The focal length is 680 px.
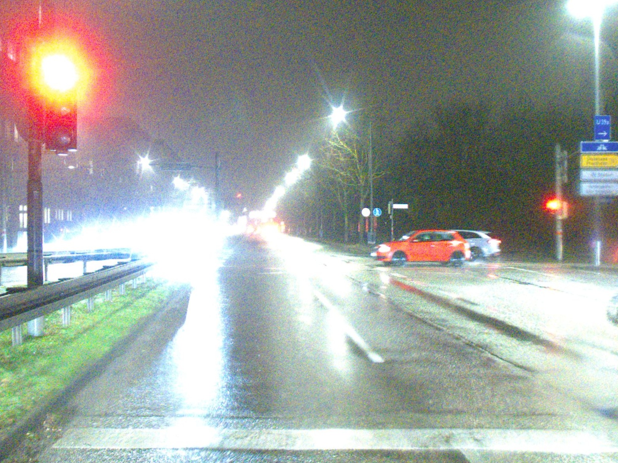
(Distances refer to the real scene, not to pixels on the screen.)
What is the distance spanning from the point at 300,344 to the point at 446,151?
199 feet

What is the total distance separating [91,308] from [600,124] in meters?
22.0

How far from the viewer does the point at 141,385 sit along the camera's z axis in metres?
7.07

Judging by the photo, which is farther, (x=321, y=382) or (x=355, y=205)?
(x=355, y=205)

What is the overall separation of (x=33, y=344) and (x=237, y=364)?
90.9 inches

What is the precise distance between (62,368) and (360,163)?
5298 cm

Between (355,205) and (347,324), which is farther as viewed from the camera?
(355,205)

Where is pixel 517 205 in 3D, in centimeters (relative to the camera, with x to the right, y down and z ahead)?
(1691, -204, 5646)

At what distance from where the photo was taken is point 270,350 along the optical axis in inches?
351

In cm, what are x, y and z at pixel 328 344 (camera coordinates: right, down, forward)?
(27, 151, 955)

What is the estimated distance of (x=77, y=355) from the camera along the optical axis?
7093mm

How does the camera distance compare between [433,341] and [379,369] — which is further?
[433,341]

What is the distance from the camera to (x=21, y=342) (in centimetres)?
737

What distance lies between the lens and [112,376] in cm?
721

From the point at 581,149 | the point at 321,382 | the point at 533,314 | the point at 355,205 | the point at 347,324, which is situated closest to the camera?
the point at 321,382

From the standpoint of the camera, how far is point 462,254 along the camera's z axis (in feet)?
92.9

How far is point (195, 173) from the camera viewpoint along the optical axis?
4173 cm

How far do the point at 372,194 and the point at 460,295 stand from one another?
122 ft

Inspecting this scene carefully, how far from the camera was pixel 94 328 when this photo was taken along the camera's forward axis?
29.8 ft

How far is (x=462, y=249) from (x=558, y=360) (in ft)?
65.8

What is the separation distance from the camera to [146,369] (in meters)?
7.54

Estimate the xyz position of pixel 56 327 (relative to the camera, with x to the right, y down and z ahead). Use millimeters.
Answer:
(-3440, 1252, 9166)

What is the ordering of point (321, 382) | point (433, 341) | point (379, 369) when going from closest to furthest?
point (321, 382)
point (379, 369)
point (433, 341)
